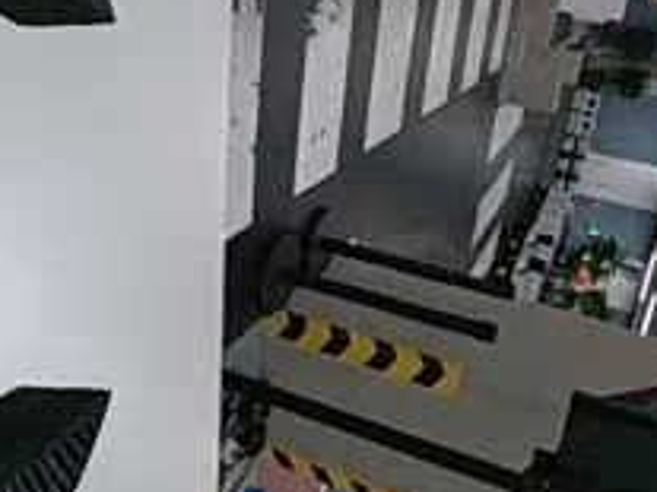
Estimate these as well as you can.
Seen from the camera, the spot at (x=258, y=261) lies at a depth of 2.60m.
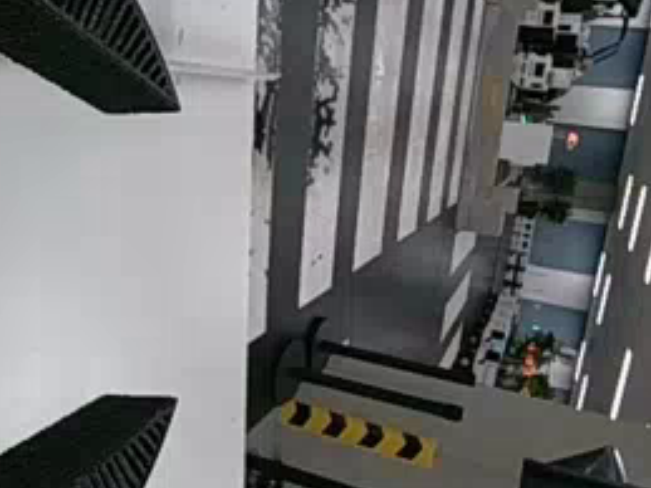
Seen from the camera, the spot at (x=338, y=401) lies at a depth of 2.80m.
